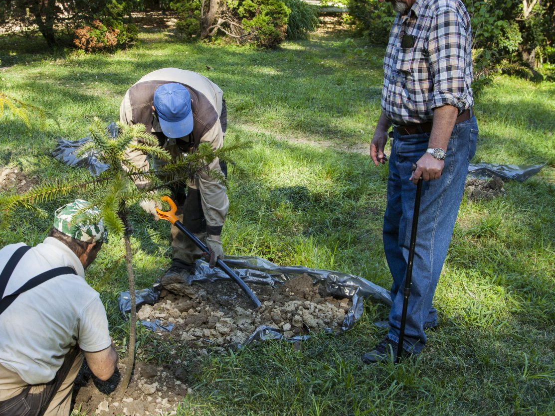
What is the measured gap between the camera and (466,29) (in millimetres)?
2683

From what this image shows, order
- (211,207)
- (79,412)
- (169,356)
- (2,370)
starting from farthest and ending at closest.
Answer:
1. (211,207)
2. (169,356)
3. (79,412)
4. (2,370)

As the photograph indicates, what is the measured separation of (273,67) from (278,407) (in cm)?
845

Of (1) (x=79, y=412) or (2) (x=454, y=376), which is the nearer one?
(1) (x=79, y=412)

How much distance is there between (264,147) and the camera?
6.01 meters

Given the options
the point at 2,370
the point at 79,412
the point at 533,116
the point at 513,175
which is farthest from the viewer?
the point at 533,116

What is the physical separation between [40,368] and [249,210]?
2.73 meters

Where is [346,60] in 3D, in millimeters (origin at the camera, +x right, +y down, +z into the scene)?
(1311, -2821, 11603)

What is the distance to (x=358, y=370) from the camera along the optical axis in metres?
3.05

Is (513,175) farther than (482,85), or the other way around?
(482,85)

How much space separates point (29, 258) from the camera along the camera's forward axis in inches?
83.9

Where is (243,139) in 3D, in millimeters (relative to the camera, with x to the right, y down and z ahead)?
(-354, -709, 6247)

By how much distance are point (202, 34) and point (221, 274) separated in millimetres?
9884

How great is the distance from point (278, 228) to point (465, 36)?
2.27m

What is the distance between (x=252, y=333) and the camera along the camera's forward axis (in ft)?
10.7

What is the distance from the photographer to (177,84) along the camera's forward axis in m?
3.25

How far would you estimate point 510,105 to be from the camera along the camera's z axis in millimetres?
8183

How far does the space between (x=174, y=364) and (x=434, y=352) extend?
4.36ft

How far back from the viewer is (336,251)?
422 centimetres

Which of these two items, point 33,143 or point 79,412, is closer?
point 79,412

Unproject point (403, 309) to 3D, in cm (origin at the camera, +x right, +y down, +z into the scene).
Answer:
(59, 48, 298)

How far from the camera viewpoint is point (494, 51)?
8993 mm

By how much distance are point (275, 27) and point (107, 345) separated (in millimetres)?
10937
